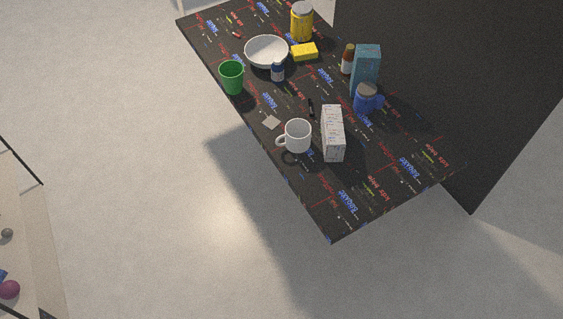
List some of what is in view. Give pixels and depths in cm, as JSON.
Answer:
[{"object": "sponge", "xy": [304, 52], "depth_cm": 162.3}, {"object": "bottle", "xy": [347, 60], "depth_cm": 153.5}, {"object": "box", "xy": [332, 133], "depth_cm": 132.9}, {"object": "jar", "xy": [365, 98], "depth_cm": 142.6}]

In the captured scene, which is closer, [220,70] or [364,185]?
[364,185]

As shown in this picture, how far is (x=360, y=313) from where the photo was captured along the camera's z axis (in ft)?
5.787

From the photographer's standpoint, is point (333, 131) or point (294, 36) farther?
point (294, 36)

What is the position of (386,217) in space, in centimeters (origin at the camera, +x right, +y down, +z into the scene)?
(48.9, 27.2, 201.0)

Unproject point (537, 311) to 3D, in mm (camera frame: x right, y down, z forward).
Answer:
(1049, 622, 1764)

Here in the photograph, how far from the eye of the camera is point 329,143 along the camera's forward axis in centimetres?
130.7

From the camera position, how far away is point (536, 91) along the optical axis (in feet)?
4.655

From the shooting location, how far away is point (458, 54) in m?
1.648

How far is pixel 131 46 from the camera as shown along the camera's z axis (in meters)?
2.698

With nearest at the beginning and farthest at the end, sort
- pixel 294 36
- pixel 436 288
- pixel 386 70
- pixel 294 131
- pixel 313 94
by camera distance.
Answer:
pixel 294 131 < pixel 313 94 < pixel 294 36 < pixel 436 288 < pixel 386 70

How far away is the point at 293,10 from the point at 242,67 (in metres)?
0.317

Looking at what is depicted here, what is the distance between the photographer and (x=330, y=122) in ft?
4.439

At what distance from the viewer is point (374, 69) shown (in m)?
1.422

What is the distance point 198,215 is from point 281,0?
1.039 meters

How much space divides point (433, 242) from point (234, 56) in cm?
119.2

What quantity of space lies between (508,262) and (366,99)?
3.494 ft

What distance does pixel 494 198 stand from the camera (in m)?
2.065
